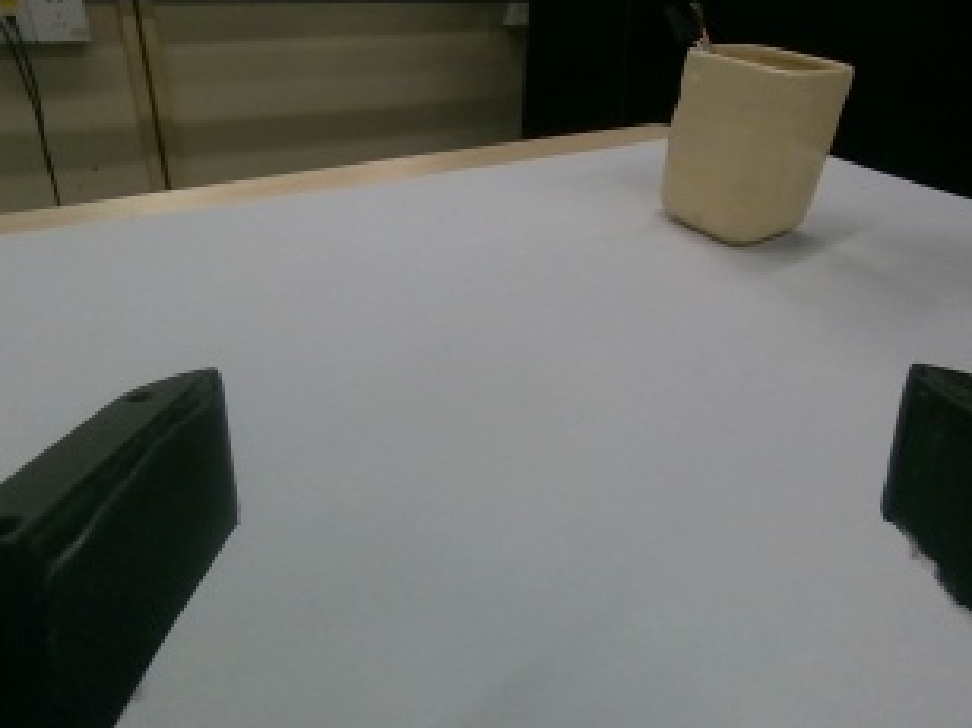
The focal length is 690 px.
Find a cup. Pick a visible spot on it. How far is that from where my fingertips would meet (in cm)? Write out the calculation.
Where the fingertips would meet: pixel (550, 394), depth ≈ 11.4 cm
Cup: pixel (764, 93), depth ≈ 39.6 cm
Ahead = object depth - fingertip depth = 39.6 - 11.4 = 28.2 cm
Right of the fingertips ≈ 14.8 cm
Down from the fingertips ≈ -15.5 cm
Total distance = √(ahead² + right² + down²) = √(28.2² + 14.8² + (-15.5)²) = 35.4 cm
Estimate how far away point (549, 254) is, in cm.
41.5
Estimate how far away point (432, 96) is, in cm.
175.7
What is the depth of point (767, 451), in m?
0.274
